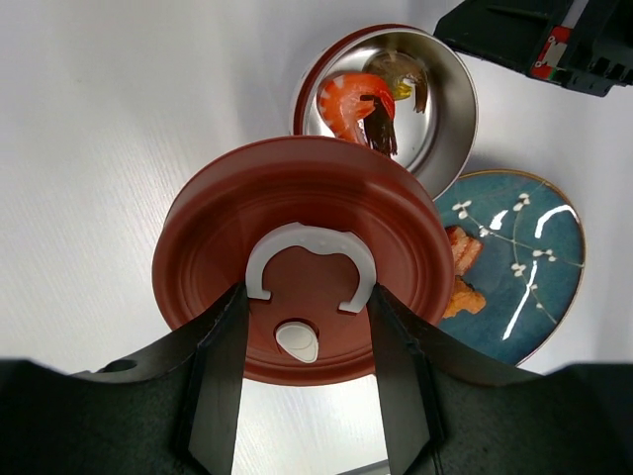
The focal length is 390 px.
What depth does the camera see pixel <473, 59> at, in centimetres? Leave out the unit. 27.4
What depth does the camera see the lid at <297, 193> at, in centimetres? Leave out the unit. 12.1
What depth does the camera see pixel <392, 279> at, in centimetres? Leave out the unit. 14.3
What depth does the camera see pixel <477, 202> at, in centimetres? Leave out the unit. 30.2
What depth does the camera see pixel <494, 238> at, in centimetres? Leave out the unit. 32.7
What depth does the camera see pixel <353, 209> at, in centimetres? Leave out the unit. 12.5
